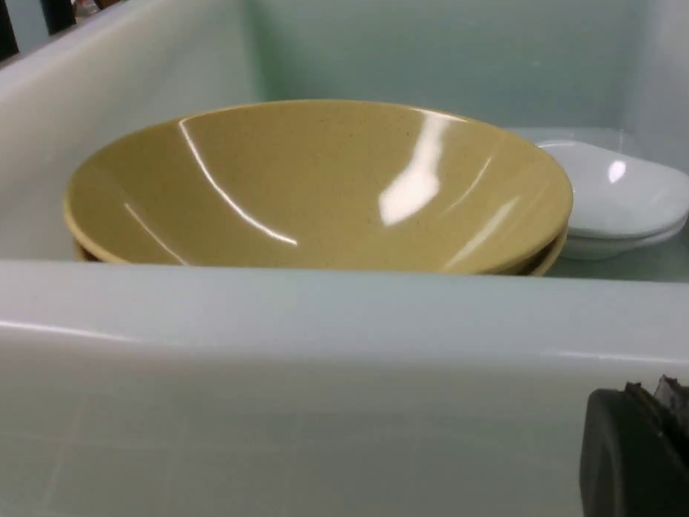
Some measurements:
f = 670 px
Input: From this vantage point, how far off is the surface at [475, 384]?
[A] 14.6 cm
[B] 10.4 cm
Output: [A]
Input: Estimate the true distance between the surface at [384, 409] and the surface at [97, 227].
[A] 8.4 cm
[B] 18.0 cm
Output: [B]
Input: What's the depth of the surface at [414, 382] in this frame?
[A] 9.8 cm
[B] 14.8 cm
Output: [B]
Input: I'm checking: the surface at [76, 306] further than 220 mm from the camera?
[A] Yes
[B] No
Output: [B]
